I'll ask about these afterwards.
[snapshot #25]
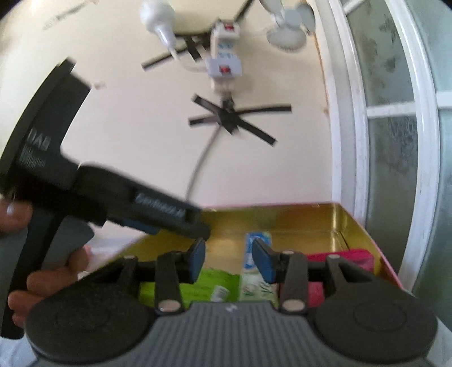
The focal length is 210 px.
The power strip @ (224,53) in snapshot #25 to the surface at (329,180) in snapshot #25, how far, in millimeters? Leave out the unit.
358
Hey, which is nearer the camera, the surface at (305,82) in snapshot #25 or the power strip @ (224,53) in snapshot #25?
power strip @ (224,53) in snapshot #25
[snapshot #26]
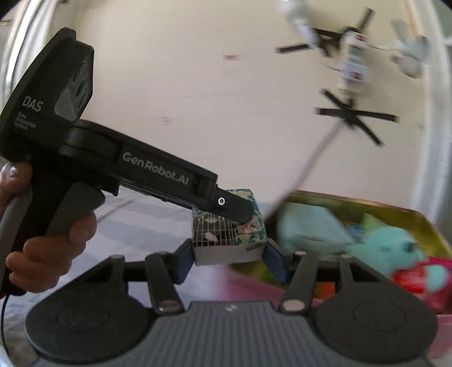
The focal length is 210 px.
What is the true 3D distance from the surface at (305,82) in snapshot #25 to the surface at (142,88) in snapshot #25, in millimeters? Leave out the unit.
353
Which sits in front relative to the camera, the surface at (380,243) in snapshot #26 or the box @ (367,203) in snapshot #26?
surface at (380,243) in snapshot #26
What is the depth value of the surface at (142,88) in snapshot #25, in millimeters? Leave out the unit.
363
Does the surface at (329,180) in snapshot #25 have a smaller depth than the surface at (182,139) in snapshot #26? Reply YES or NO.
YES.
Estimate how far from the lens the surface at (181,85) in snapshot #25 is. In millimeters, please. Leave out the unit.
374
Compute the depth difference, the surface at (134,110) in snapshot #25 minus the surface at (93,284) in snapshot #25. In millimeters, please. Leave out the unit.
312
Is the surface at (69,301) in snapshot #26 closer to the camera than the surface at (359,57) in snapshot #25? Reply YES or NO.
YES.
